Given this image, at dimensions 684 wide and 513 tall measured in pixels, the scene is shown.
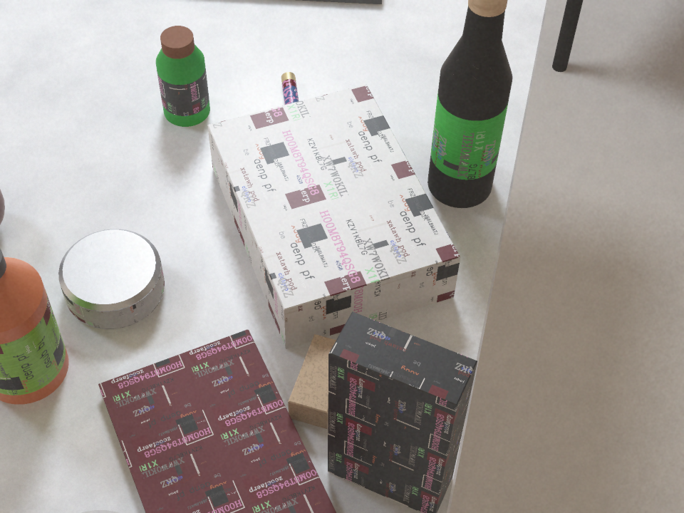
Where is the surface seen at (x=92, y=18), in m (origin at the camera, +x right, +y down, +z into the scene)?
(-0.261, -0.249, 1.162)

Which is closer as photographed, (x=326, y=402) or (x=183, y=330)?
(x=326, y=402)

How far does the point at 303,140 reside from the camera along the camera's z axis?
98.3cm

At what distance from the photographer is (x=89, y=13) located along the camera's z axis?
1.166m

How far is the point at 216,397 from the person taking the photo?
2.895ft

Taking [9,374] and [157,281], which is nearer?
[9,374]

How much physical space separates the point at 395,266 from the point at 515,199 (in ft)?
3.495

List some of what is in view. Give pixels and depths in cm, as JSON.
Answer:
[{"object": "battery", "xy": [289, 87], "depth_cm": 108.5}, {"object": "box", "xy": [313, 385], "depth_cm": 87.2}]

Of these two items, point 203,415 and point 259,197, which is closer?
point 203,415

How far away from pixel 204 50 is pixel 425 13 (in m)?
0.236

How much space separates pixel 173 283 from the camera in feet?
3.157

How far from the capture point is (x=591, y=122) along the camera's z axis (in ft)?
6.701

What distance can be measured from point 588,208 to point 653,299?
0.206 m

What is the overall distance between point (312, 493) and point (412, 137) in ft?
1.262

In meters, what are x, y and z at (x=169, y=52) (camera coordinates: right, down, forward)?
(-0.156, -0.185, 1.006)

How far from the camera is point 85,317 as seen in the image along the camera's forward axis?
3.023ft

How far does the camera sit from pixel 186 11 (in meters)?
1.170

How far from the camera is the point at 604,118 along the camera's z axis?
2048mm
